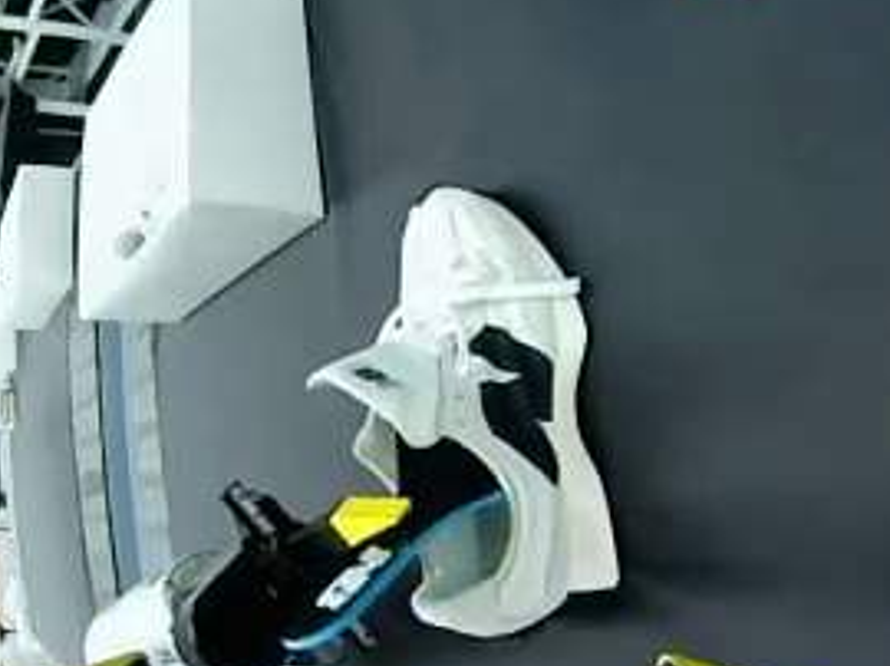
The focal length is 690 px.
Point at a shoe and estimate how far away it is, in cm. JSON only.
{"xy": [469, 370], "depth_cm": 39.1}
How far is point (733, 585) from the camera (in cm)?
34.5
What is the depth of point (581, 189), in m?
0.413
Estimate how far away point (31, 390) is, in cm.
189.8
